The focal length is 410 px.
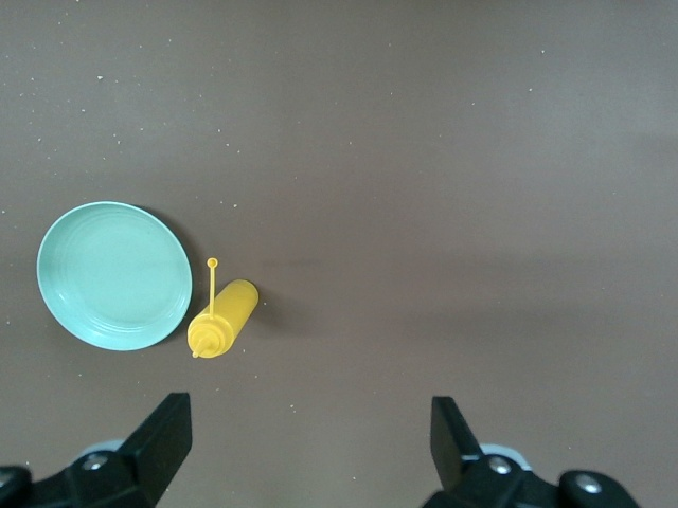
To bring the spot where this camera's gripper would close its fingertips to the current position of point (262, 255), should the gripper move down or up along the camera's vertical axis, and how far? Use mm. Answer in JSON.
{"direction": "up", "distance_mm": 60}

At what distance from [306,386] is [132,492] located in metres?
0.509

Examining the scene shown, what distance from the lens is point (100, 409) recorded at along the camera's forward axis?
589 mm

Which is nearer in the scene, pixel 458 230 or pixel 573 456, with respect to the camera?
pixel 458 230

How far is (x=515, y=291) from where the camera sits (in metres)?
0.556

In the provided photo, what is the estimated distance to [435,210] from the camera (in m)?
0.533

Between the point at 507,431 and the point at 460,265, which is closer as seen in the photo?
the point at 460,265

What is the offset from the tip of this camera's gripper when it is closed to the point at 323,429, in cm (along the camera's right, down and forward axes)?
(-1.6, 19.3, 43.2)

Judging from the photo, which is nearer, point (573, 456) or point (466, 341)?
point (466, 341)

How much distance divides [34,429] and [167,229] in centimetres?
37.9

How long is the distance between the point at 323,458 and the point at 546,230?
17.85 inches

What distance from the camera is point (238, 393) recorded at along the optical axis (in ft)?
1.917

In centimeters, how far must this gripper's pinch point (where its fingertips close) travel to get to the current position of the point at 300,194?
39.2

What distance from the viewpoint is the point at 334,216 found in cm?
53.3

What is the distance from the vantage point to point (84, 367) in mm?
575

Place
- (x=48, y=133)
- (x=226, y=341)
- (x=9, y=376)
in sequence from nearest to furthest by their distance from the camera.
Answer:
(x=226, y=341), (x=48, y=133), (x=9, y=376)

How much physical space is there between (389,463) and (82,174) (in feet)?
1.920

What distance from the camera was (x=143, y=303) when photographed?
549 millimetres

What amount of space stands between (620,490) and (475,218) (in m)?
0.466

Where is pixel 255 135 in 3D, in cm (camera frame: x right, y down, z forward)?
(-10.8, -15.1, 51.3)

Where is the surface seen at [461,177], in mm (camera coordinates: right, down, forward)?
(153, -101, 525)

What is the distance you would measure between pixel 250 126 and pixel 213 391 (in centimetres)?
36.9

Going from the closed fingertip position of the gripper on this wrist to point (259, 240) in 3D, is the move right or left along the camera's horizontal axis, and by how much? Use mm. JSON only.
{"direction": "left", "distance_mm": 98}

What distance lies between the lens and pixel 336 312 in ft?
1.834

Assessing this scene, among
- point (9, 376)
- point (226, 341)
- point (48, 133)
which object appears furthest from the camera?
point (9, 376)

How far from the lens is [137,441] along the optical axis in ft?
0.381

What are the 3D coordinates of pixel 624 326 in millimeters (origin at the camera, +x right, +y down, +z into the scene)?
(395, 99, 567)
